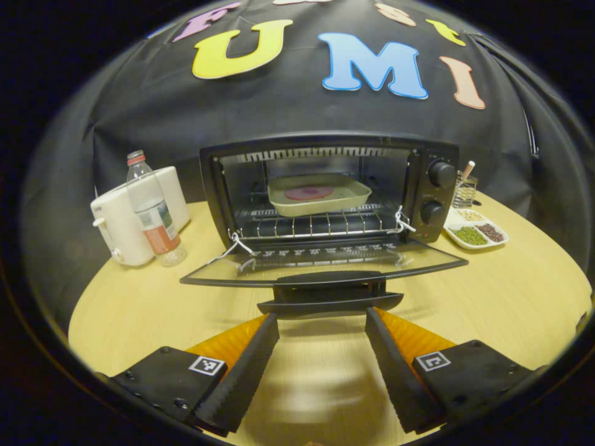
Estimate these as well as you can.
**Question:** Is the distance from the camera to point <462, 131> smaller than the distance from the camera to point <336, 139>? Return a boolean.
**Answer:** false

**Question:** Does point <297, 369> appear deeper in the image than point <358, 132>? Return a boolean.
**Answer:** false

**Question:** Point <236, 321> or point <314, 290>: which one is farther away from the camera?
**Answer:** Point <236, 321> is further away.

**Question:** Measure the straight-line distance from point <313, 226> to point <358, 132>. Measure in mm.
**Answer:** Just about 173 mm.

